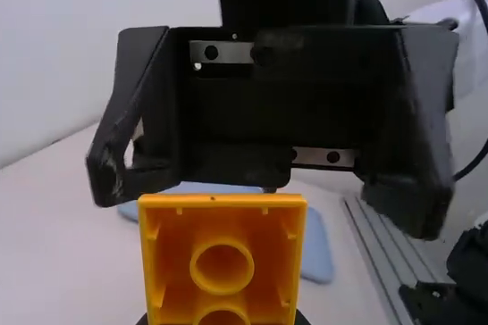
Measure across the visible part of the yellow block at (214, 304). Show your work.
Physical size ≈ 3.1 cm
Endpoints: (147, 304), (296, 304)
Size in the image = 296 - 147 = 149 px
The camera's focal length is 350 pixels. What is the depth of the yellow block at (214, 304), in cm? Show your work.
Distance = focal length · physical size / size in the image = 350 · 3.1 / 149 = 7.3 cm
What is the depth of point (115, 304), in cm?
40.7
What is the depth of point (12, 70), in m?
0.56
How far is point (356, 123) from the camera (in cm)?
15.0
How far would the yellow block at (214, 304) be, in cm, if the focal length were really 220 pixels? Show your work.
Distance = focal length · physical size / size in the image = 220 · 3.1 / 149 = 4.6 cm
